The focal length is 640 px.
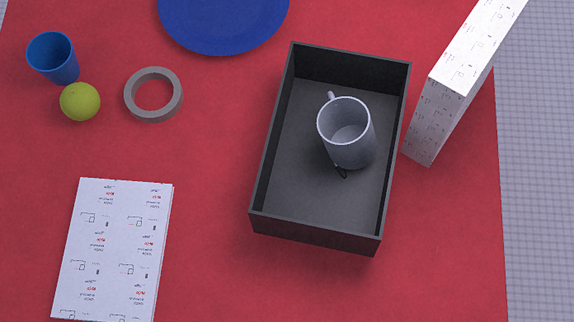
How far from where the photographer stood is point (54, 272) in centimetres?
104.0

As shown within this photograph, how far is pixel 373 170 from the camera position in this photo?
108.4 centimetres

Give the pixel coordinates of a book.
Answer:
(114, 252)

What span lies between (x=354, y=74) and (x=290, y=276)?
359 millimetres

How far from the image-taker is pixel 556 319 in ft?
5.898

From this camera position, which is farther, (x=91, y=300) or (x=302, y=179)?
(x=302, y=179)

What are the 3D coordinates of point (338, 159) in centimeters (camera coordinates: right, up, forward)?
(8.4, 0.3, 104.0)

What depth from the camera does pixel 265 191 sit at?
106.6 centimetres

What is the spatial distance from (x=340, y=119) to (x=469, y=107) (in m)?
0.240

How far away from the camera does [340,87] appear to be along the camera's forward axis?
44.92 inches

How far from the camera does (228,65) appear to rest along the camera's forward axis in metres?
1.167

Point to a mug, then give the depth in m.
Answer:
[346, 128], 1.096 m

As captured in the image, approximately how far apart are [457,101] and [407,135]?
18.2cm

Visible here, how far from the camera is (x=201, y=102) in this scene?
3.746ft

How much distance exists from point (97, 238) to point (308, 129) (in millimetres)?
398

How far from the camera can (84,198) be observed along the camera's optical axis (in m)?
1.067

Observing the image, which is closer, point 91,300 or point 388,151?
point 91,300

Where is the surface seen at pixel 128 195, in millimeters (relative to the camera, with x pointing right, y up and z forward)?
(-266, -58, 1067)
